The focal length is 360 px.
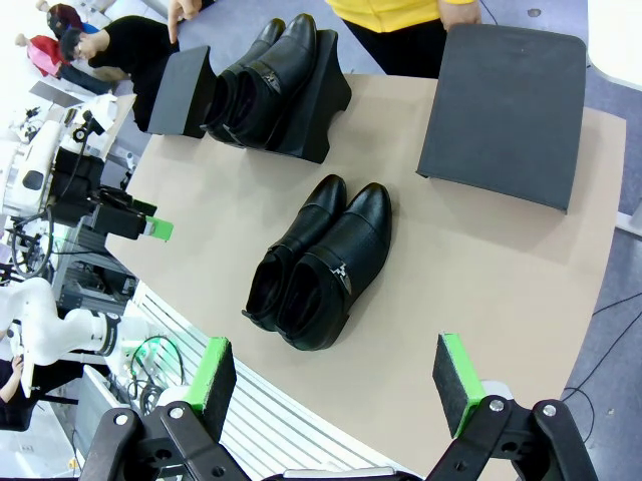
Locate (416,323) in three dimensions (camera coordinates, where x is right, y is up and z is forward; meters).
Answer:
(0.134, -0.107, 0.492)

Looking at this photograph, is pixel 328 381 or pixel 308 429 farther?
pixel 308 429

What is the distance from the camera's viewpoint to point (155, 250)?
85.2 cm

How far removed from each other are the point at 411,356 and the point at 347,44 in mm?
1988

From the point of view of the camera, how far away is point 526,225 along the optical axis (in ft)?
1.465

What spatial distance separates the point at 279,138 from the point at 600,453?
4.583 ft

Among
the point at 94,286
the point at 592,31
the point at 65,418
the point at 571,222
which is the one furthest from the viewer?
the point at 65,418

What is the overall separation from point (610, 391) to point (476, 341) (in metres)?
0.976

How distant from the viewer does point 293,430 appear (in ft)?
2.242

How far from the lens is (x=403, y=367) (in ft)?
1.583

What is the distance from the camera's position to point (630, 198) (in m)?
0.976

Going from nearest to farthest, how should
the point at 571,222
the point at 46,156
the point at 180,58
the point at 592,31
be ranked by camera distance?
the point at 46,156 → the point at 571,222 → the point at 592,31 → the point at 180,58

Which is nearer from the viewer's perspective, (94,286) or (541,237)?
(541,237)

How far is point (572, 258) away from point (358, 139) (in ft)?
1.338

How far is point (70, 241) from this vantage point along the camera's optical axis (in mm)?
1625

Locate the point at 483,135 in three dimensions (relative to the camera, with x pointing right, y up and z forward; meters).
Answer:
(0.214, 0.148, 0.434)

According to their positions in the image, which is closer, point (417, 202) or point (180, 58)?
point (417, 202)

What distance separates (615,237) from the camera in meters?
1.004

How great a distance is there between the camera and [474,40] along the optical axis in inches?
17.07

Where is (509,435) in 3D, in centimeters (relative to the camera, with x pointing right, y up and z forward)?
(6.0, -6.1, 9.5)

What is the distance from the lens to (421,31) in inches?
27.88

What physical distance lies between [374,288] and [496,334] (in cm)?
19.2

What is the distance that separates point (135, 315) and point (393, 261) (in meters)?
0.890
